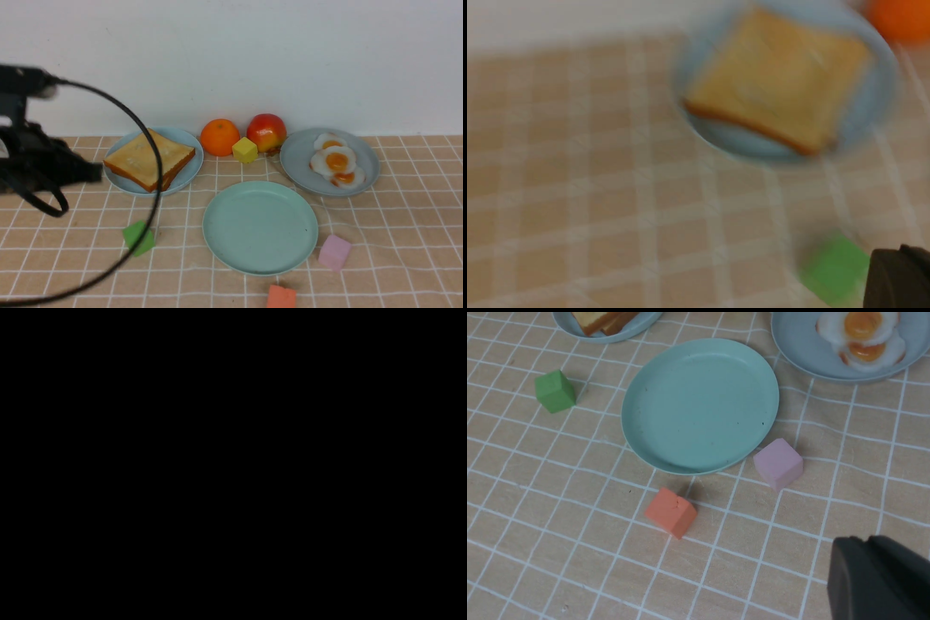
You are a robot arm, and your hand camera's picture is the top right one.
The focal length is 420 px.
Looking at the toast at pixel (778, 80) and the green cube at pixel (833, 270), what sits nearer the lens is the green cube.
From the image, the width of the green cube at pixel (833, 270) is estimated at 37 millimetres.
